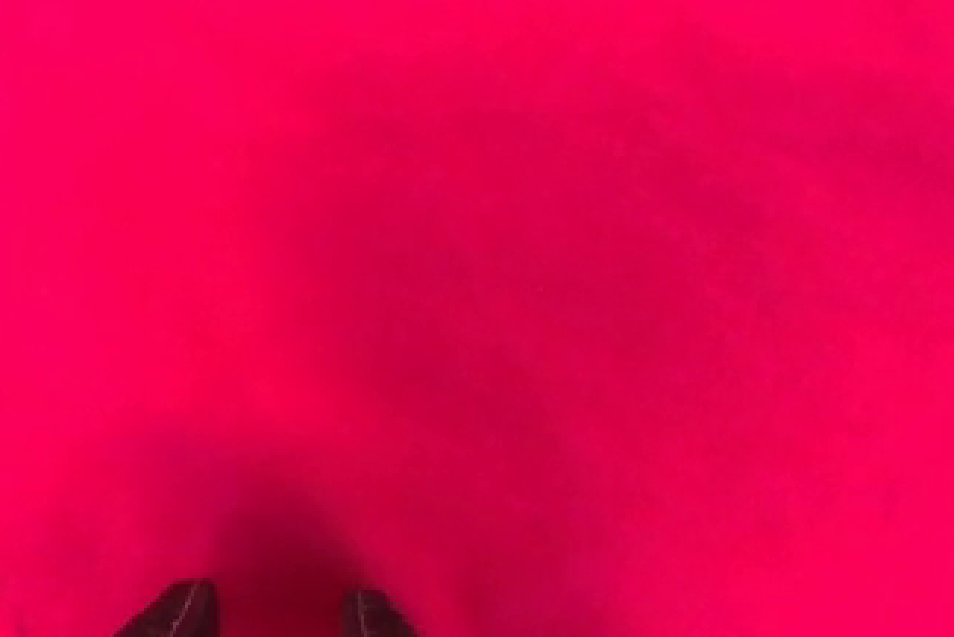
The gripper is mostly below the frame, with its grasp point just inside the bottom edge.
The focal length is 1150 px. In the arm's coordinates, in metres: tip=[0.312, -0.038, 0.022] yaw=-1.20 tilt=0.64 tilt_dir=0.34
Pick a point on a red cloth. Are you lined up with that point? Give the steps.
Red cloth: pixel (661, 218)
Where the gripper would land if it went straight down: (278, 597)
Offset right in the image ≈ 0.047 m
Offset up in the image ≈ 0.049 m
Image right, in the arm's axes = (cos(yaw), sin(yaw)) = (cos(-1.20), sin(-1.20)) = (0.362, -0.932)
Image up, in the arm's axes = (-sin(yaw), cos(yaw)) = (0.932, 0.362)
Move = offset right * image right + offset up * image up = 0.047 * (0.362, -0.932) + 0.049 * (0.932, 0.362) = (0.063, -0.026) m
New position = tip + move = (0.312, -0.038) + (0.063, -0.026) = (0.375, -0.064) m
Length of the move = sqrt(0.063^2 + (-0.026)^2) = 0.068 m
Lined up (within 0.02 m)? 0.068 >= 0.02, so no
